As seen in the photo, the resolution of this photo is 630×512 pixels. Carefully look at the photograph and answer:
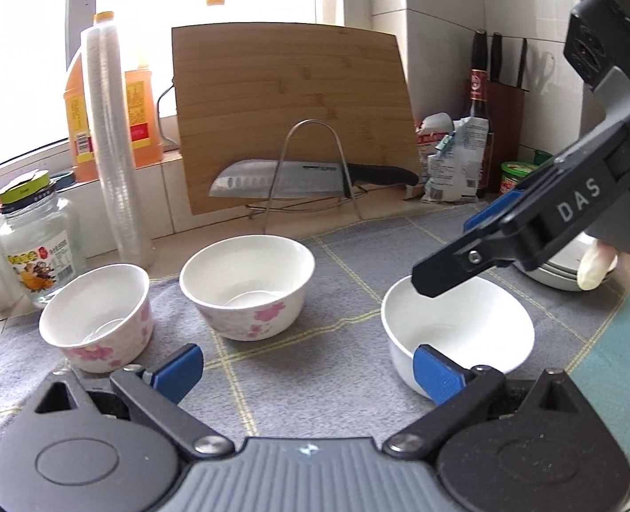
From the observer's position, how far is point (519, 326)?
0.20 meters

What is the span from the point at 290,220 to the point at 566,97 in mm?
591

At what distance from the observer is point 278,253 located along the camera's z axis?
0.31 meters

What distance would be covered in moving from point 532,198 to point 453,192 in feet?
1.55

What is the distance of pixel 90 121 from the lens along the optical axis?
0.907ft

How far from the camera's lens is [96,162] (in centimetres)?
29.9

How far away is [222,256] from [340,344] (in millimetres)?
134

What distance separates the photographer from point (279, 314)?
0.24 meters

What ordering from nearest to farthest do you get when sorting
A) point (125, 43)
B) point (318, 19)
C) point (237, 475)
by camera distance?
point (237, 475) < point (125, 43) < point (318, 19)

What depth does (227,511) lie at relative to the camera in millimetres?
40

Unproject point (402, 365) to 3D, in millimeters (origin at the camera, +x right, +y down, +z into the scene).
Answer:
(55, 68, 194)

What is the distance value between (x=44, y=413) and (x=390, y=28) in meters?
0.69

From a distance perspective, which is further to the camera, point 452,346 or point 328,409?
point 452,346

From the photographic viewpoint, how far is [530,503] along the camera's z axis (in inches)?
1.35

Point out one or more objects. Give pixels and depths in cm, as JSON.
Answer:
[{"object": "larger flowered bowl", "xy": [248, 282], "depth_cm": 30.9}, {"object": "grey checked cloth", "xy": [349, 256], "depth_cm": 38.3}, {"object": "bamboo cutting board", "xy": [290, 114], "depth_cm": 39.8}, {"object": "plain white bowl", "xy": [459, 326], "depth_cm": 24.5}, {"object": "knife", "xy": [313, 178], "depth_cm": 41.3}, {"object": "small pink-flowered bowl", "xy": [98, 313], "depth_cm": 25.9}]

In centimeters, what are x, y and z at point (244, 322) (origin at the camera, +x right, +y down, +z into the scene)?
(-5.0, 4.7, 22.9)

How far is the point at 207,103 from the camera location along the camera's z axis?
0.35 m

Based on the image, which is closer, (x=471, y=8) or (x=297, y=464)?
(x=297, y=464)
